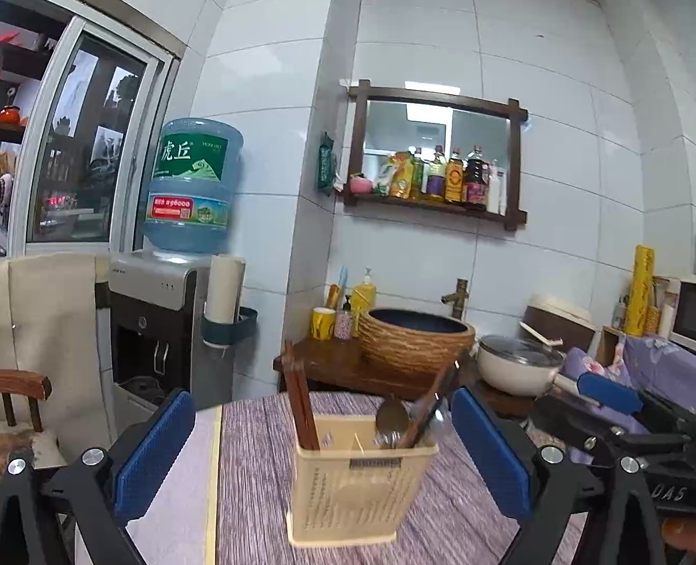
Any idea how far the spot at pixel (66,352) is from the round table seen at (270,562)? Reply in plain English.
The 3D distance between the spot at pixel (66,352) and the round table seen at (270,562) comes to 79.6 centimetres.
please estimate depth for the spot at pixel (66,352)
Reply in plain English.
The camera is separated from the spot at pixel (66,352) by 60.7 centimetres.
Give the 3D distance separating the cream plastic utensil holder seen at (356,484) and the spot at pixel (200,395). Reply in plain English.
A string stretched from the cream plastic utensil holder seen at (356,484) to the spot at pixel (200,395) would measure 70.3 centimetres.
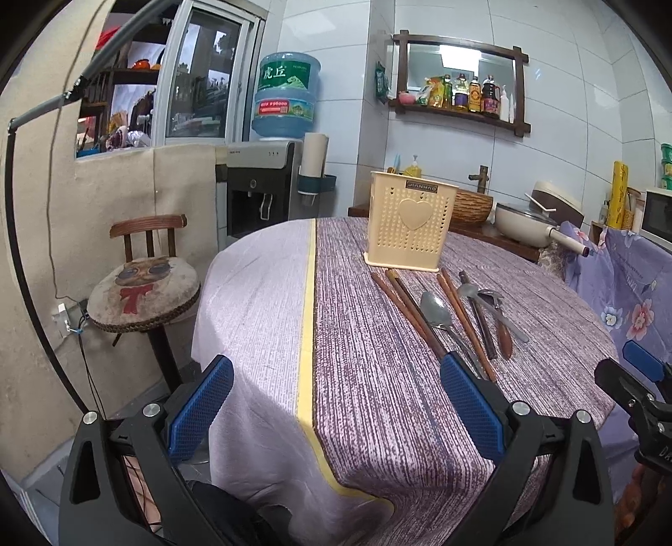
Any idea how far the round table seen at (357,378) is from the spot at pixel (327,305)? Reply in plain English.
The 3D distance between the round table seen at (357,378) and the spot at pixel (327,305) comes to 11.4 centimetres.
please estimate depth for the cream utensil holder seen at (410,221)
Reply in plain English.
The camera is separated from the cream utensil holder seen at (410,221) by 38.6 centimetres.
Give the 3D distance separating the wooden chair seen at (143,290) and the cream utensil holder seen at (410,221). Reply in plain English.
A string stretched from the wooden chair seen at (143,290) to the cream utensil holder seen at (410,221) would measure 57.0 centimetres.
